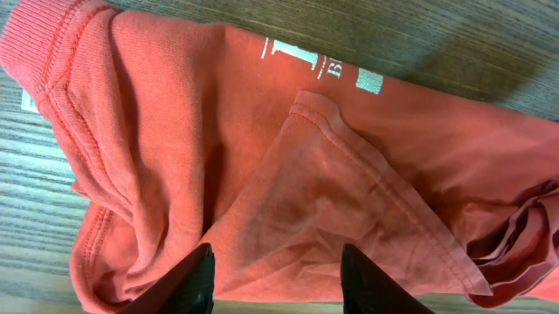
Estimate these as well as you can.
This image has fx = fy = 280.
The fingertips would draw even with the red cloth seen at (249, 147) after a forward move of 7 cm.
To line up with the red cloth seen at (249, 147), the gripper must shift left.
